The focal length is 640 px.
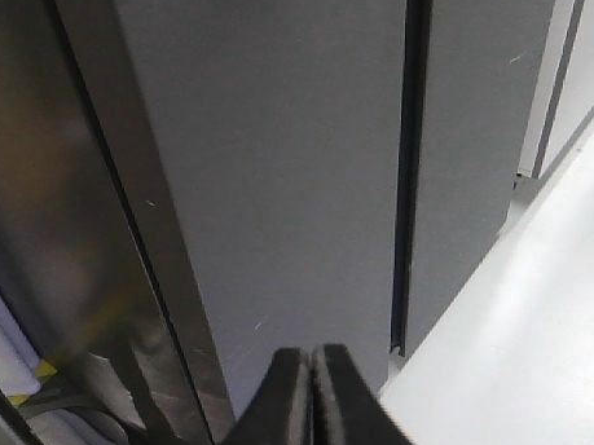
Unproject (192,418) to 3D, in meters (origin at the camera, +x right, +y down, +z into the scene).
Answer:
(-0.153, 0.288, 0.935)

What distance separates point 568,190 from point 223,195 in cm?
124.3

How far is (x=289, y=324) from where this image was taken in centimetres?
82.0

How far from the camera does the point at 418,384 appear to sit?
4.129 feet

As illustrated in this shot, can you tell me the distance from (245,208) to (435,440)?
74.7 centimetres

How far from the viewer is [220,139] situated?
0.581m

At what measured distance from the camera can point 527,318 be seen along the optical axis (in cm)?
134.9

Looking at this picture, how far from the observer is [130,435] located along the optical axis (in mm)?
1209

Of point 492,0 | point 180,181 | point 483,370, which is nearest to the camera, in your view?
point 180,181

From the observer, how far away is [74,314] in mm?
950

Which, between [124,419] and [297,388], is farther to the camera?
[124,419]

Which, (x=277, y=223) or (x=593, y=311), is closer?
(x=277, y=223)

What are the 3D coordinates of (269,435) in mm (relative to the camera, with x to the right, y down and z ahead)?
(-4, 28, 83)

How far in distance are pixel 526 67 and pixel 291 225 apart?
2.292ft

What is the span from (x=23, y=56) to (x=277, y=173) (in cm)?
26.0

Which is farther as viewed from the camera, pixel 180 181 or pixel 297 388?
pixel 180 181

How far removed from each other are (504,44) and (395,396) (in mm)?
684

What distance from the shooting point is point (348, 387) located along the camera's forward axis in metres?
0.097

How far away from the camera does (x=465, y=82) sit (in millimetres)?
964

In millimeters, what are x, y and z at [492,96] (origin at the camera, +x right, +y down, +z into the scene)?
(338, -218, 1096)

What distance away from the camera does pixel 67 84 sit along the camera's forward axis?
551 mm

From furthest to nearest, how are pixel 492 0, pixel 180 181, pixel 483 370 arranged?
pixel 483 370, pixel 492 0, pixel 180 181

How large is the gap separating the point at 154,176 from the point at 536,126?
1.124 meters
